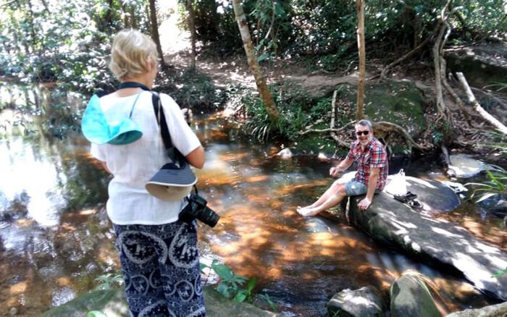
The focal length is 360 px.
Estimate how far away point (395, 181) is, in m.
4.566
